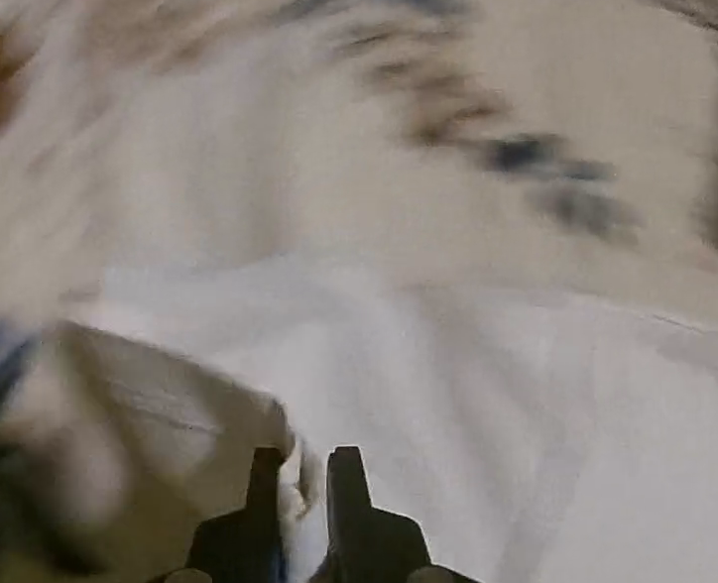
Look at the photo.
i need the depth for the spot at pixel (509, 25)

38.1 centimetres

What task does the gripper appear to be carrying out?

It appears to be handling or arranging fabric.

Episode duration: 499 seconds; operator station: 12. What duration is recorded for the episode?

The recorded episode duration is 499 seconds.

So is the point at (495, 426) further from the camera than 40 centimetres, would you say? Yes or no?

No

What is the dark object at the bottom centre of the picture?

A two-fingered gripper

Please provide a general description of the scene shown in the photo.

The photo is a close, motion-blurred view of pale fabric, with white material in the lower part and a cream surface bearing brown and dark blue marks above it. A dark two-fingered gripper extends upward from the bottom edge. A brownish, folded piece of material lies at the lower left.

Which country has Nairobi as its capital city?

Nairobi is the capital city of Kenya.

